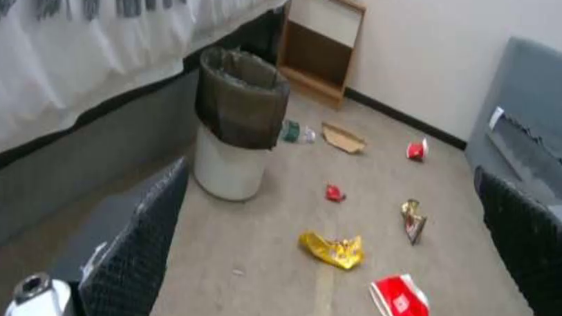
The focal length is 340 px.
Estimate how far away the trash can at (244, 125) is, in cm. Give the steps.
True size ≈ 20.6 cm
Endpoints: (199, 121), (279, 129)
Size in the image = sqrt((279 - 199)^2 + (129 - 121)^2) = 80 px
Depth = focal length * true size / size in the image = 340 * 20.6 / 80 = 87.6 cm
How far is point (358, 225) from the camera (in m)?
1.048
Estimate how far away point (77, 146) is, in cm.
68.3
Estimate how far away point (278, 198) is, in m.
1.020
